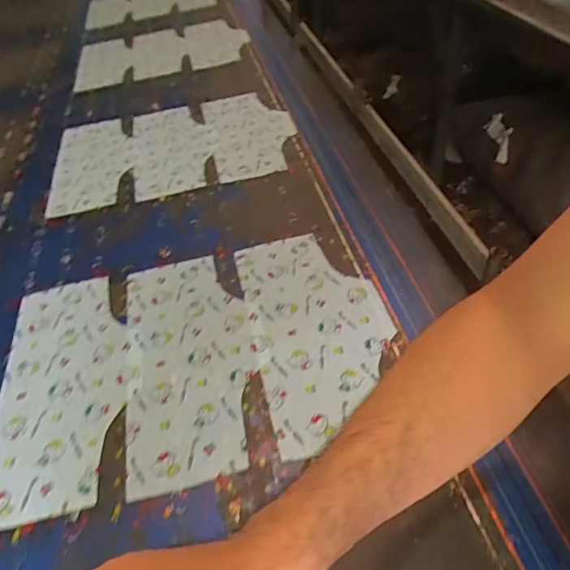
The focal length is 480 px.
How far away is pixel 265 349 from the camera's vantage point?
56.2cm

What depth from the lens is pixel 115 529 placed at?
1.445 feet

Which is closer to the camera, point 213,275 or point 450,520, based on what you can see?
point 450,520

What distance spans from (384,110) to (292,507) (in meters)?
2.444

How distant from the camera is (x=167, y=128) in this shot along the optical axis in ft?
3.108

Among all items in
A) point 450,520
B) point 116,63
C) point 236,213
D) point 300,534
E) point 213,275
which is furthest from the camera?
point 116,63

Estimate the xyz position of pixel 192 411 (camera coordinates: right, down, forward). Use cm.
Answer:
(-10.0, 13.6, 51.8)

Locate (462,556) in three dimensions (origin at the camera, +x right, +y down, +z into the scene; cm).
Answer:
(14.7, 22.6, 39.9)

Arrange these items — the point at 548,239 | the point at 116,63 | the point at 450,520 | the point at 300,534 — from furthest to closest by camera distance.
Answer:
1. the point at 116,63
2. the point at 450,520
3. the point at 548,239
4. the point at 300,534

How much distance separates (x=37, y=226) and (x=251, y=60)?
2.142 feet

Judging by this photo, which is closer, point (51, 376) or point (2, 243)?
point (51, 376)

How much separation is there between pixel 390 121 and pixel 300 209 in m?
2.052

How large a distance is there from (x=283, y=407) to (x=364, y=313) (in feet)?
0.515

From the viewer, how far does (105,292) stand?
65.2cm

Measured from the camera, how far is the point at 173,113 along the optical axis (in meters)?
0.984

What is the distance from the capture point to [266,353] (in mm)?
559

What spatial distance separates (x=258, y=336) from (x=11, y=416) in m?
0.289

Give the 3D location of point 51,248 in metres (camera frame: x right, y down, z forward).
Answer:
(-0.356, -0.055, 0.732)

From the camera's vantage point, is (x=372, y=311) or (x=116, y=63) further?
(x=116, y=63)

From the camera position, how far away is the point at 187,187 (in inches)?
31.87

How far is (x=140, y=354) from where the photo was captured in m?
0.575

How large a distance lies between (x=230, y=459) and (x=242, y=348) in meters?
0.135

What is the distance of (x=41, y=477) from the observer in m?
0.479
